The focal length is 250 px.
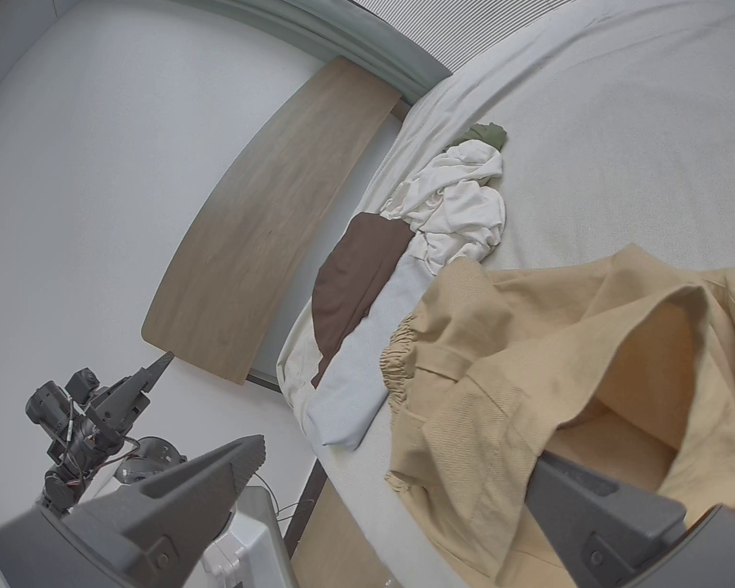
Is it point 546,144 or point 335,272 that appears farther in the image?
point 335,272

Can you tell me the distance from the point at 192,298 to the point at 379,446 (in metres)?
0.757

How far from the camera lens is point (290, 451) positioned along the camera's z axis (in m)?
0.882

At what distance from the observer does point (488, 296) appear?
0.167m

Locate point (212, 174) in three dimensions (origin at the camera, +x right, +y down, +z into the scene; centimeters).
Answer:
(-57.0, -44.7, 78.1)

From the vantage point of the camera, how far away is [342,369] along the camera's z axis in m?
0.380

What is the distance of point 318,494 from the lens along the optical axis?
93.8 cm

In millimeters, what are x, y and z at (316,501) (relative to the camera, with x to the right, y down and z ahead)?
(-256, 978, 931)

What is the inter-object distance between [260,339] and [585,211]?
0.858 metres

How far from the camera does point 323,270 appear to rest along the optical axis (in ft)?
1.800

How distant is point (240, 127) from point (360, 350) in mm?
1017

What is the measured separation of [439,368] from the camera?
133 mm

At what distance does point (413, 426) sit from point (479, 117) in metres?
0.592

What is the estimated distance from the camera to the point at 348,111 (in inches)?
37.82

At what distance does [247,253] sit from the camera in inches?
30.96

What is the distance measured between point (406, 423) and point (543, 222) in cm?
24.0

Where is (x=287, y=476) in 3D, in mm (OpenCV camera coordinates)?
(-353, 769, 865)

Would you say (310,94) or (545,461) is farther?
(310,94)

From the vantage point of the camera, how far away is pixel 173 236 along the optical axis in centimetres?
71.5

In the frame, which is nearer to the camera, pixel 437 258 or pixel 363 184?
pixel 437 258

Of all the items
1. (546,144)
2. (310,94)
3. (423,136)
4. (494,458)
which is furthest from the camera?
(310,94)

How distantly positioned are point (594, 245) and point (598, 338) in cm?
14.9

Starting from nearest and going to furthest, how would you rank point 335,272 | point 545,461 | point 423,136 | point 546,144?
1. point 545,461
2. point 546,144
3. point 335,272
4. point 423,136
